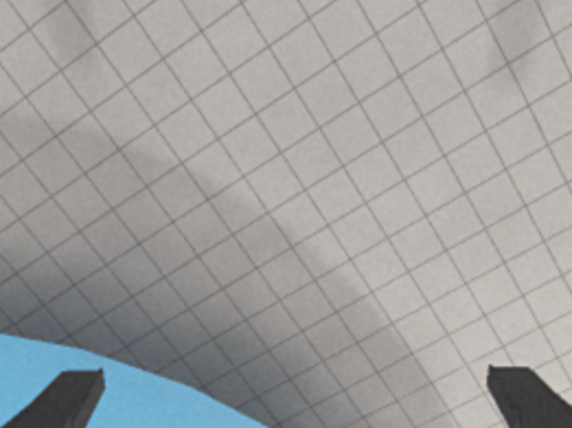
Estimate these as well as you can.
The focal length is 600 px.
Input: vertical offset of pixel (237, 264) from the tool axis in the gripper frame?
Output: Jog 12 mm up.
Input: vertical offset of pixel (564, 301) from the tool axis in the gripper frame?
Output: Jog 3 mm up.
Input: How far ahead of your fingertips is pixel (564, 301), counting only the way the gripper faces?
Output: Roughly 26 mm.
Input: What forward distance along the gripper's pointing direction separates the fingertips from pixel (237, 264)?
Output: Roughly 27 mm ahead of the tips.
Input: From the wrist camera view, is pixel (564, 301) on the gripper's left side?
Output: no
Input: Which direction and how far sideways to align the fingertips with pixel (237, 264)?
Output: 13 mm to the left, approximately.
